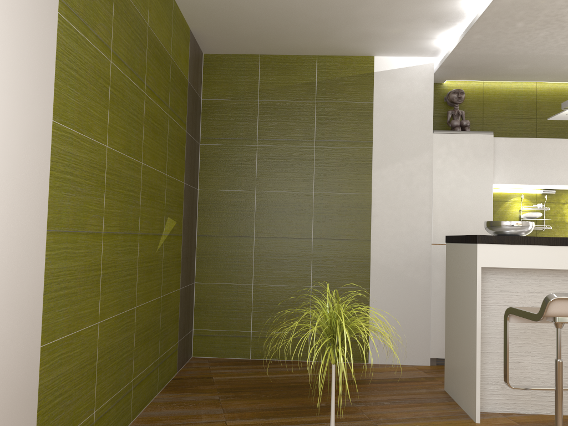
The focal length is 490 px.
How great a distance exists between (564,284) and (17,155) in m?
3.19

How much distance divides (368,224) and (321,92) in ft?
4.15

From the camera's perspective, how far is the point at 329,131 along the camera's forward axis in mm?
4441

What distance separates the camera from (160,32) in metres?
3.18

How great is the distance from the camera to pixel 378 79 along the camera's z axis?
4.45m

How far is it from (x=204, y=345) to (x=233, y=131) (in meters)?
1.94

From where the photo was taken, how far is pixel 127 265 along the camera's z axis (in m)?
2.68

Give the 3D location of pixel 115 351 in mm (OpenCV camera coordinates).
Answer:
(-870, 713, 2533)

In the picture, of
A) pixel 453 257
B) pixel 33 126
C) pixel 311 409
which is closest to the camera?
pixel 33 126

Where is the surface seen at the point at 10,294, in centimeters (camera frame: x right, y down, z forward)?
(-89, 27, 160)

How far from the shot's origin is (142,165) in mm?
2885

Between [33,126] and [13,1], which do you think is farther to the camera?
[33,126]

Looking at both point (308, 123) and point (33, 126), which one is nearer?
point (33, 126)

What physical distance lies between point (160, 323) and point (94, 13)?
202cm

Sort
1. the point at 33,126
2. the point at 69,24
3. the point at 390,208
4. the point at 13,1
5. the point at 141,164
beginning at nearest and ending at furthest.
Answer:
the point at 13,1, the point at 33,126, the point at 69,24, the point at 141,164, the point at 390,208

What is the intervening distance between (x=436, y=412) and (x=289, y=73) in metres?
3.02

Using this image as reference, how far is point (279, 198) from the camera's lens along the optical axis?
4.42 metres

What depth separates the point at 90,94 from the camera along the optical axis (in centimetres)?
216

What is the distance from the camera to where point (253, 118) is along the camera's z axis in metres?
4.47

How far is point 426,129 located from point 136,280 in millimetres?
2881

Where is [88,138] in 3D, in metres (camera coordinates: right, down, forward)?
(-0.86, -0.33, 2.16)

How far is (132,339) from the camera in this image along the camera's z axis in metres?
2.80

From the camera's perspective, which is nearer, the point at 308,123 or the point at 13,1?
the point at 13,1
